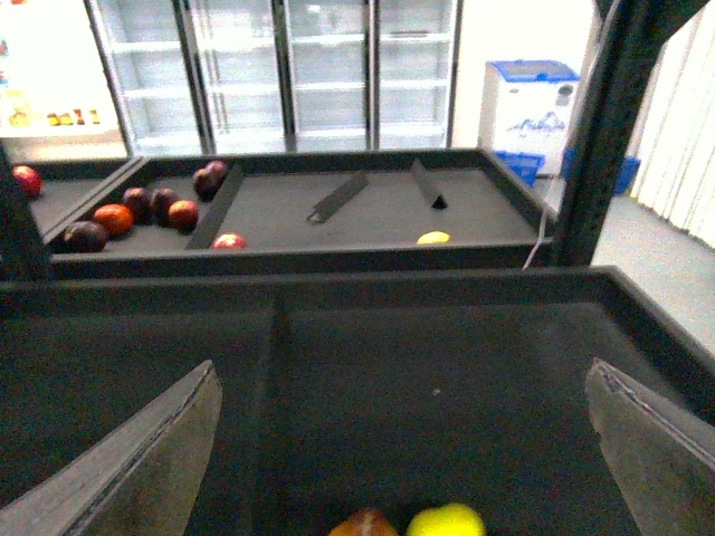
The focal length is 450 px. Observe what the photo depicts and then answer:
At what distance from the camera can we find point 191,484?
8.5cm

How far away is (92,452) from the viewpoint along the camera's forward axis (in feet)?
0.233

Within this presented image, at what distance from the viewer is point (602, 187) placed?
2.593 ft

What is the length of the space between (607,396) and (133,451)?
0.089 m

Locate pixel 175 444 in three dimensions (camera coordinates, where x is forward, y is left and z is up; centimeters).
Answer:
(7.9, 3.3, -3.1)

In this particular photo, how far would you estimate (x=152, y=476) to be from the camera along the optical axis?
0.241 ft

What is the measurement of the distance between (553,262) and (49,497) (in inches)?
37.75

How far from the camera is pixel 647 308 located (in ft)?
2.432

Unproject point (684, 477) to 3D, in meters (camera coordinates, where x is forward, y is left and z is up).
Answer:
(0.072, -0.053, -0.033)

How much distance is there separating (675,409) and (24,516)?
104 mm

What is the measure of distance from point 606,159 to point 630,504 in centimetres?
80.7

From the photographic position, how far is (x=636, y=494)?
8.3 cm

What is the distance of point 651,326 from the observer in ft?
2.363

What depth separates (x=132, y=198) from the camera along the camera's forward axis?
1229 millimetres

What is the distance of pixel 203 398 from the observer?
0.089 metres

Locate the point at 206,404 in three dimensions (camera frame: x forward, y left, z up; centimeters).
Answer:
(9.0, 3.1, -2.7)

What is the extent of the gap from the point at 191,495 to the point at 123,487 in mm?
22
